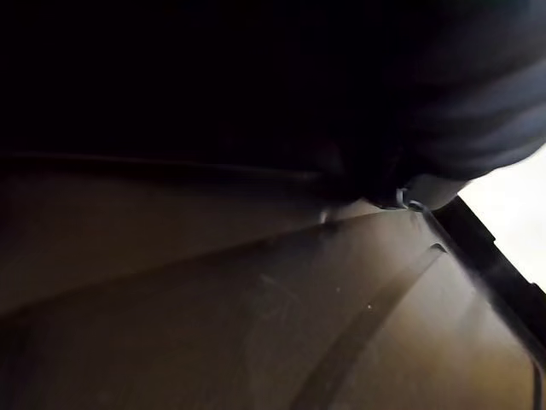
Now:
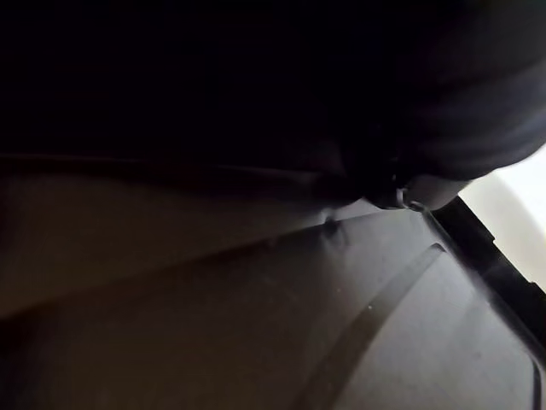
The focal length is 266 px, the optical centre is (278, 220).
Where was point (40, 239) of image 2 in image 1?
on the gripper
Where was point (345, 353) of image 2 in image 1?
on the gripper
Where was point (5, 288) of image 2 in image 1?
on the gripper
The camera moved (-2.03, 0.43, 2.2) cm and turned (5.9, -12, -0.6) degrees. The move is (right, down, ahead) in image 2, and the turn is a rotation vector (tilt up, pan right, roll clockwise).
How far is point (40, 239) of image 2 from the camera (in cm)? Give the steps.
In image 1: it moves with the camera, so can't triangulate
Depth ≈ 6.6 cm
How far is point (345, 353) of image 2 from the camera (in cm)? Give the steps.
In image 1: it moves with the camera, so can't triangulate
Depth ≈ 9.9 cm
